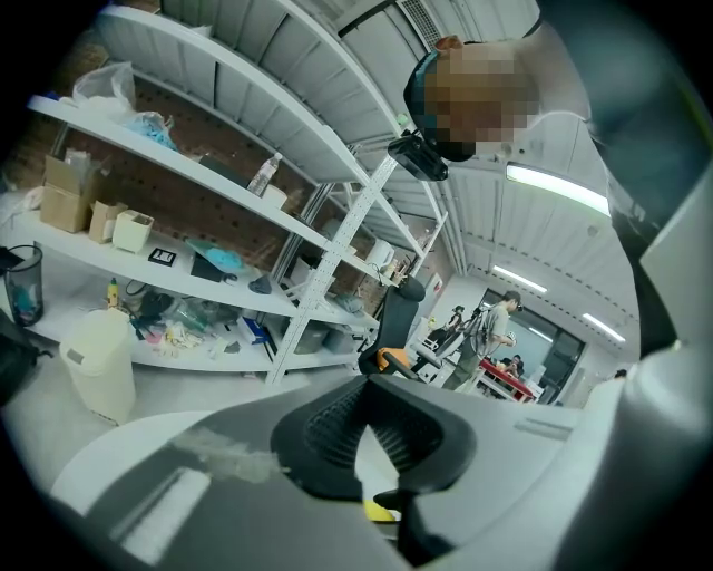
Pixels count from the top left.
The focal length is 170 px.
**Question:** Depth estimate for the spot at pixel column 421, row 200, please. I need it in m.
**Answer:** 1.354 m

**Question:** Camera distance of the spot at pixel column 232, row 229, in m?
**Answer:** 0.964 m

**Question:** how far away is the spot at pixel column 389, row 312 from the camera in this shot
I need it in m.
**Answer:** 1.101 m

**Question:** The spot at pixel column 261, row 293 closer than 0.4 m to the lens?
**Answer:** No

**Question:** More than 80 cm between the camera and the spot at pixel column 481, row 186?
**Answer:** Yes

